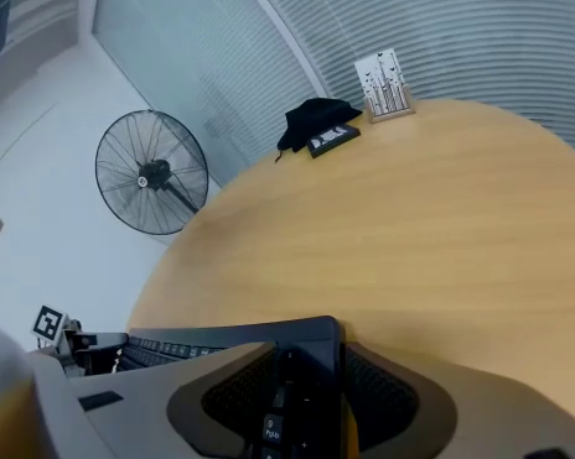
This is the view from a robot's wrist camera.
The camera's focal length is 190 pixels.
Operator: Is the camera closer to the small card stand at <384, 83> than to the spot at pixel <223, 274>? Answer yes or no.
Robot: no
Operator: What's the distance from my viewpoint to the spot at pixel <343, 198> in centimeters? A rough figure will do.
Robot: 22 centimeters
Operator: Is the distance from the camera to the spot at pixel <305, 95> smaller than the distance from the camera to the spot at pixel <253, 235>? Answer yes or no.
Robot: no
